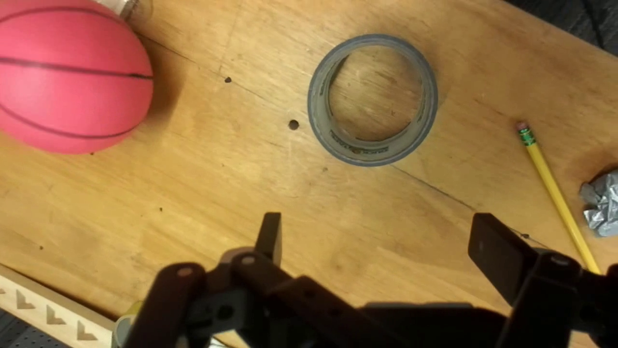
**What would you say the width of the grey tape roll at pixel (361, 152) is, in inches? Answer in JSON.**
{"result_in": 3.5}

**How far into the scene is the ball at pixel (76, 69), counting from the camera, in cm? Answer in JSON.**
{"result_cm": 24.2}

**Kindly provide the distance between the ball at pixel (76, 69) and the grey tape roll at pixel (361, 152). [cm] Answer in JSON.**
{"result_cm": 20.9}

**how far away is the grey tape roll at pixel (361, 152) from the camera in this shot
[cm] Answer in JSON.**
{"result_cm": 27.3}

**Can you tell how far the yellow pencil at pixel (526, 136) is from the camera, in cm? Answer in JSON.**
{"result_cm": 26.9}

